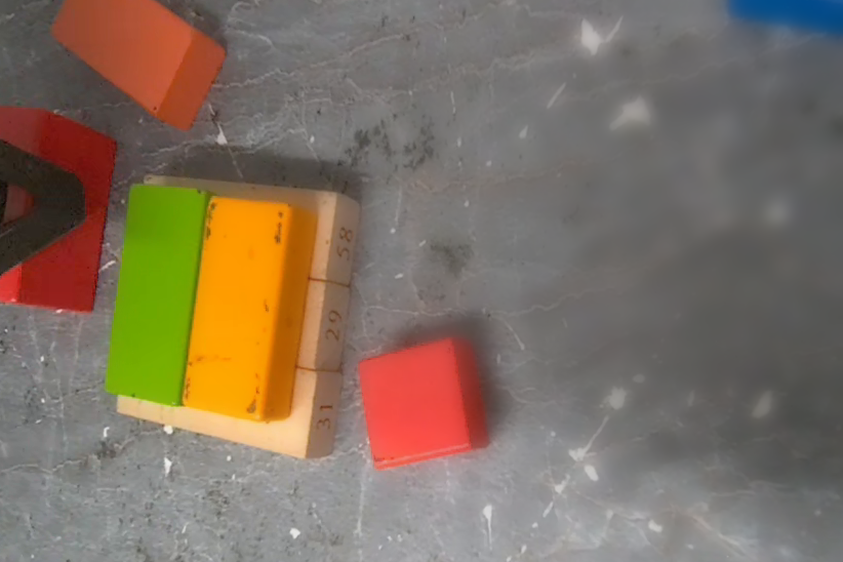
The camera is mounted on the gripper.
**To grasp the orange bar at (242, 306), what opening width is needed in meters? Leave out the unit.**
0.032

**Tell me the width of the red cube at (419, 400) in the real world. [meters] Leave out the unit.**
0.033

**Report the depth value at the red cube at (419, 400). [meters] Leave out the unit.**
0.190

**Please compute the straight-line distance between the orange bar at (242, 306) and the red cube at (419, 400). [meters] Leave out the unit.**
0.056

